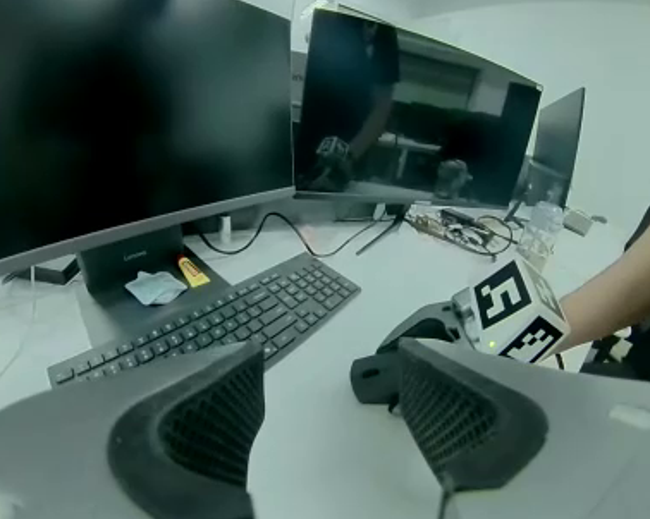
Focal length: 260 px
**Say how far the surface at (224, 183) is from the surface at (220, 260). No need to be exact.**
About 172mm.

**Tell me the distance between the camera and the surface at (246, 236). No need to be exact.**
About 558mm.

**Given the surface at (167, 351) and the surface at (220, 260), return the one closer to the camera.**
The surface at (167, 351).

